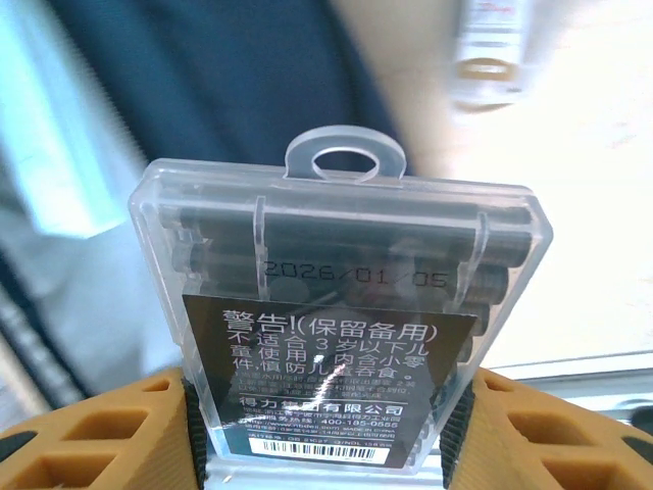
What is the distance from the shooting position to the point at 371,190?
0.205ft

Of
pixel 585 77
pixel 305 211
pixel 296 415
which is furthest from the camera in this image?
pixel 585 77

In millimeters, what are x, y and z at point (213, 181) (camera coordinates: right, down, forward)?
(-18, -10, 62)

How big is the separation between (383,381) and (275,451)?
3.9cm

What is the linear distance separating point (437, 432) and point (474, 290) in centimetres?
4.1

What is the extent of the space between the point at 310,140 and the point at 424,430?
0.067 metres

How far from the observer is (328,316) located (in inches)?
2.73

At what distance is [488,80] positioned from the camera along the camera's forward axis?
19.3 cm

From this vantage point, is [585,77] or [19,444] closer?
[19,444]

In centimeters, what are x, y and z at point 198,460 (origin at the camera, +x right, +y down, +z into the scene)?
(-2.8, 4.8, 8.7)

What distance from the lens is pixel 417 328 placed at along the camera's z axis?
0.229ft

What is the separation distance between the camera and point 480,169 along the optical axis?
0.694 feet

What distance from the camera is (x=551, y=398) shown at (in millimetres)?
75

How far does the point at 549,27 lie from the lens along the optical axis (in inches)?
6.84

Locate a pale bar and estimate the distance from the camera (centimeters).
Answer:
[489,41], 18.7 centimeters

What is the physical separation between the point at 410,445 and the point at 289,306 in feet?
0.166

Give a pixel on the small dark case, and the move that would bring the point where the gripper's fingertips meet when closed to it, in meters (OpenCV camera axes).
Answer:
[337,306], offset (0.001, -0.025, -0.026)

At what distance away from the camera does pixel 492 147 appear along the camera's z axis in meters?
0.205

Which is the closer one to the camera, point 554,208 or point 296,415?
point 296,415
